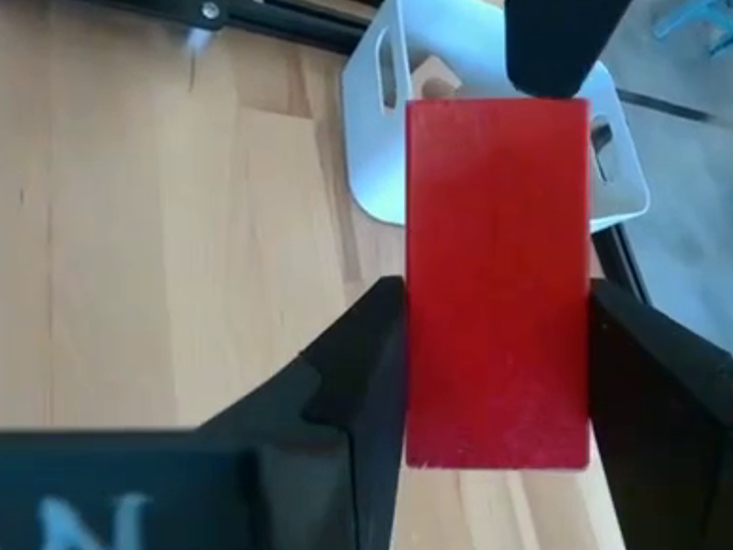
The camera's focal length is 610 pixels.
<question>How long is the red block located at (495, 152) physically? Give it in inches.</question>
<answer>2.4 inches</answer>
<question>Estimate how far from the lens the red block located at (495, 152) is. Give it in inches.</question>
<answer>4.0 inches</answer>
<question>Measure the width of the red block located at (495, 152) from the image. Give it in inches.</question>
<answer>1.2 inches</answer>
